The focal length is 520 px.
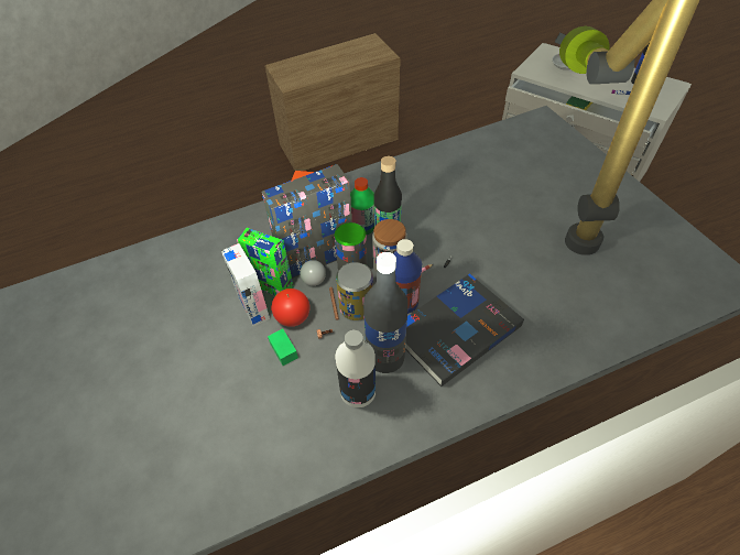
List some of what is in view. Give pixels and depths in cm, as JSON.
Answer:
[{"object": "can", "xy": [354, 289], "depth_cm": 101.1}, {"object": "box", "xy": [267, 260], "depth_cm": 103.9}, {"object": "bottle", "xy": [356, 370], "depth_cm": 86.7}]

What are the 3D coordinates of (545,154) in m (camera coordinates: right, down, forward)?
(0.457, -0.321, 1.407)

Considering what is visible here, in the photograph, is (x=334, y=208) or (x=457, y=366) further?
(x=334, y=208)

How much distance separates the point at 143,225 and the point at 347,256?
153.6 centimetres

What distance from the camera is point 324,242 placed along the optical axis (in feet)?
3.714

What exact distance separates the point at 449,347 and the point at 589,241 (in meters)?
0.412

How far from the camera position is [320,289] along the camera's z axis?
114.9 cm

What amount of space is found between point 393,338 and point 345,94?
1617mm

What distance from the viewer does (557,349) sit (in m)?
1.049

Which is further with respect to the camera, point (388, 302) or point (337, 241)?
point (337, 241)

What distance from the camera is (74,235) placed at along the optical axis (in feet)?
7.354

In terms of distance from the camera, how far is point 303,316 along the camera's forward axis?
105.4 centimetres

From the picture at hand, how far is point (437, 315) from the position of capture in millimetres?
1072

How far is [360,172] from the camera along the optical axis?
1.384 meters

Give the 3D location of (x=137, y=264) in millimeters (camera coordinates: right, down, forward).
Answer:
(-556, -30, 1202)

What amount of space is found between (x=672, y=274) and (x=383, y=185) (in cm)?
63.9

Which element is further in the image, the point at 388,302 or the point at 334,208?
the point at 334,208

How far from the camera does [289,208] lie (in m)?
1.009
